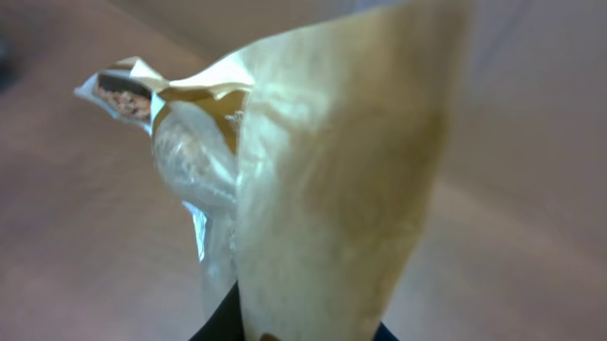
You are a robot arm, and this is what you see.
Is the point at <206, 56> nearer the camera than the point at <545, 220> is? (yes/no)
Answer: No
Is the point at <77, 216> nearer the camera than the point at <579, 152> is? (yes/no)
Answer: No
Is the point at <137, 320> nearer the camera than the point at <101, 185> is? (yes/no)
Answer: Yes
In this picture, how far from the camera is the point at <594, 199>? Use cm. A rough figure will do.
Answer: About 37 cm
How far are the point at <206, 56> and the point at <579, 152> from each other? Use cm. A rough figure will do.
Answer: About 52 cm
